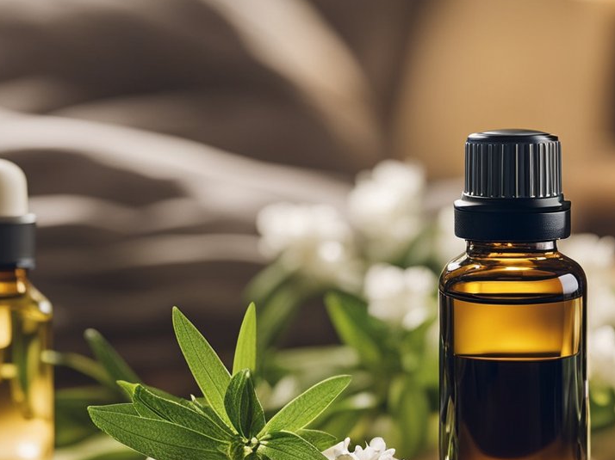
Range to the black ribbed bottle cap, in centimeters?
31.3
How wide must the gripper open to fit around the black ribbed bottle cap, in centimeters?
2.0
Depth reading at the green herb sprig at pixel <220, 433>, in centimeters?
31.5
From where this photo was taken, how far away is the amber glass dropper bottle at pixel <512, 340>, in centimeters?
31.7
